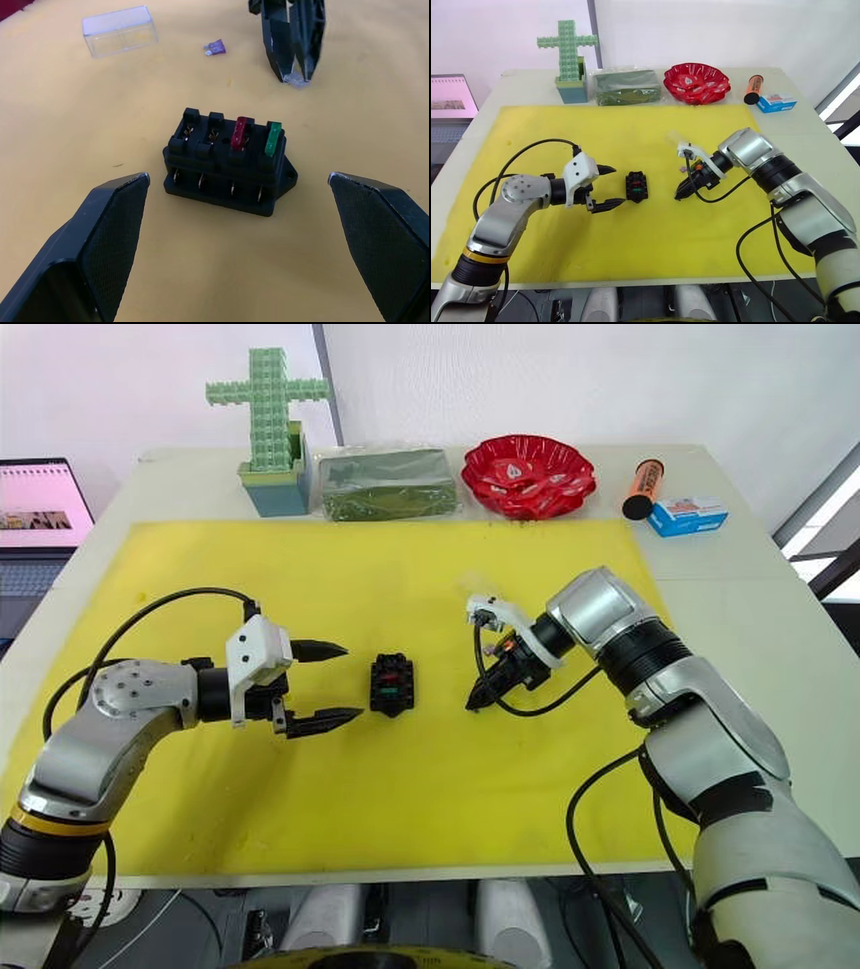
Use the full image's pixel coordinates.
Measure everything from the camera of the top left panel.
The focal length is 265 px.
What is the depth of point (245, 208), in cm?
14.6
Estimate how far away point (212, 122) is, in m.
0.150
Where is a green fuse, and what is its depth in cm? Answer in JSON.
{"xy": [271, 138], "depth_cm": 13.2}
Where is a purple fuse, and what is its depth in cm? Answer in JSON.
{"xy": [215, 48], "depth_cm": 24.8}
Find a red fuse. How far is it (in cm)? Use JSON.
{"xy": [240, 132], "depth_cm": 13.7}
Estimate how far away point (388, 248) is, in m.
0.069
